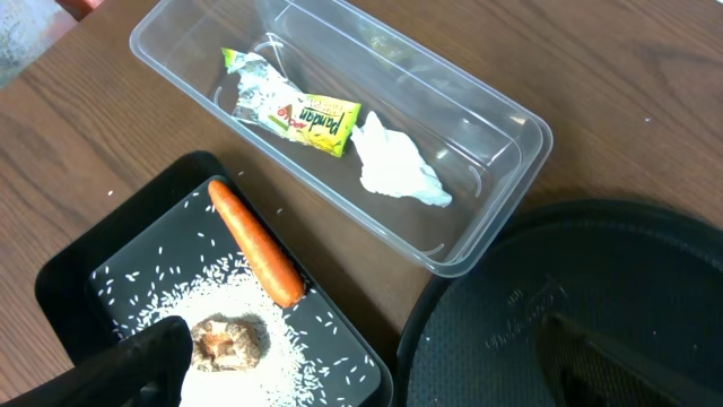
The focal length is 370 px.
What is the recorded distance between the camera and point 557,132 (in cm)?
34.7

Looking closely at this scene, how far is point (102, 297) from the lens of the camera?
1.094 feet

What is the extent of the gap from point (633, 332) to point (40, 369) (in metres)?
0.510

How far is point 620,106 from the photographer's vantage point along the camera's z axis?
350mm

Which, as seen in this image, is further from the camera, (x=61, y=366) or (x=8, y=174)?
(x=8, y=174)

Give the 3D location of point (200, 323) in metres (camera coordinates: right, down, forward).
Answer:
(-0.136, 0.100, 0.304)

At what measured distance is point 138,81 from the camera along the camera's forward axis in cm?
39.4

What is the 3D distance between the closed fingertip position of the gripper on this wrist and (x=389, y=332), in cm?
23.0

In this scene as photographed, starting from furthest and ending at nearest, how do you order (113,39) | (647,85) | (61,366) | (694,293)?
(113,39), (647,85), (61,366), (694,293)

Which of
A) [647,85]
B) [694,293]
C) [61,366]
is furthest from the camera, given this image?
[647,85]

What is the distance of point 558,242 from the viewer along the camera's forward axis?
12.41 inches

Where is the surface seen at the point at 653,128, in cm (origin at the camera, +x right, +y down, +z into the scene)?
(27.3, -7.1, 34.3)

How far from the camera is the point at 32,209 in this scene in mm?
364

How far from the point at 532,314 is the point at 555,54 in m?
0.258

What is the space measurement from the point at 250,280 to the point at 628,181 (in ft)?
1.160

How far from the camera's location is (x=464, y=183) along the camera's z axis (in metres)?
0.339

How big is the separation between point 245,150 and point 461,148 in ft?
0.690

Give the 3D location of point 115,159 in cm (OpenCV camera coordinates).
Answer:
(-25.4, -4.5, 37.2)

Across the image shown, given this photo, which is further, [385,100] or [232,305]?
[385,100]

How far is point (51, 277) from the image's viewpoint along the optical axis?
1.029 ft

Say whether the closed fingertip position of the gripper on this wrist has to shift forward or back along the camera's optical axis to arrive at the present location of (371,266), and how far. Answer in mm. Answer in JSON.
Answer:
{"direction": "forward", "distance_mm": 231}

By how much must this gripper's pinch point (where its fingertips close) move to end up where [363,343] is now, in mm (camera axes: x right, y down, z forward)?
(0, 79, 201)

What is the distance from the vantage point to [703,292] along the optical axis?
0.299m

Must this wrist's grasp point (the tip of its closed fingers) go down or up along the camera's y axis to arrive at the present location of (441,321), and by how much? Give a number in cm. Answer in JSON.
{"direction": "down", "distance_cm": 6.4}

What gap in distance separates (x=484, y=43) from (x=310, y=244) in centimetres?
27.0

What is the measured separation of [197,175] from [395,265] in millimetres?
204
